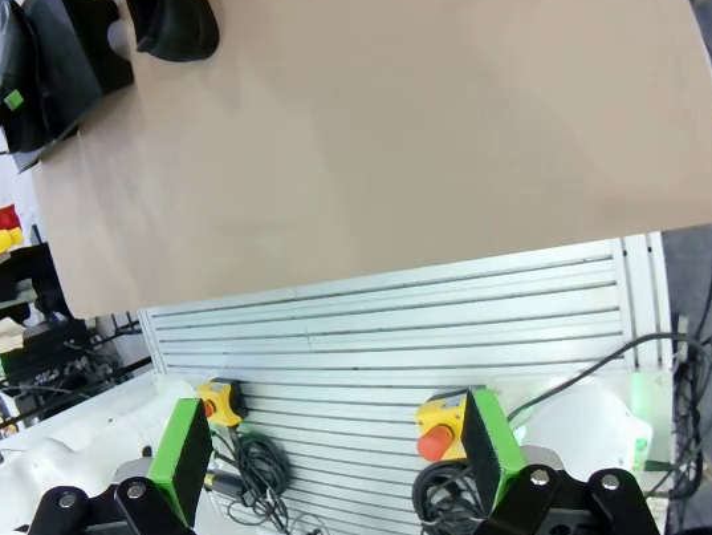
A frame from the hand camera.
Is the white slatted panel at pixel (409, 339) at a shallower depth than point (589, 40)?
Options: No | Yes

No

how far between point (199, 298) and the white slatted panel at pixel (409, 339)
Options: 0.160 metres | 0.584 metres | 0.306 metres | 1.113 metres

0.306 metres

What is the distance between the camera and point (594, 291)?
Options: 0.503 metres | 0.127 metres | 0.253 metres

0.503 metres

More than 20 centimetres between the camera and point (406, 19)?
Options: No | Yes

Yes

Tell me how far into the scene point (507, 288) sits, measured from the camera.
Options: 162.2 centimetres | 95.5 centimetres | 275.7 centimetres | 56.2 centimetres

56.2 centimetres

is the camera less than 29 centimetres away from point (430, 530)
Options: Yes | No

No

